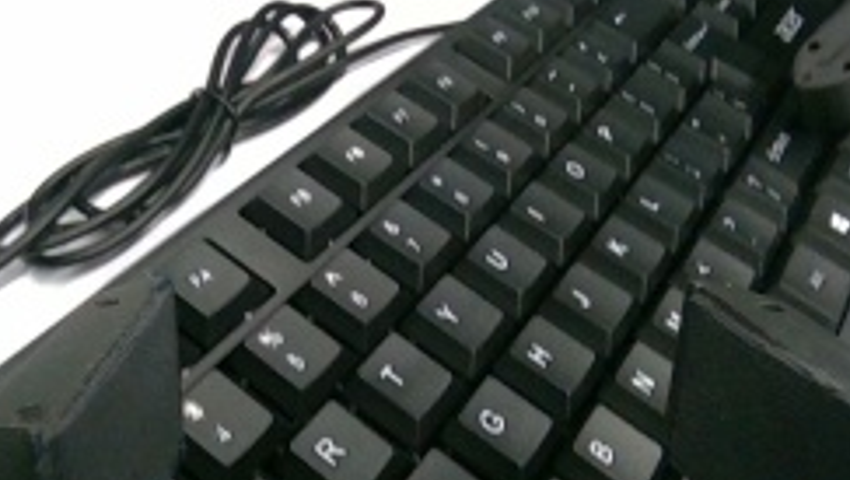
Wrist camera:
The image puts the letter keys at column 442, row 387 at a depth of 14 cm.
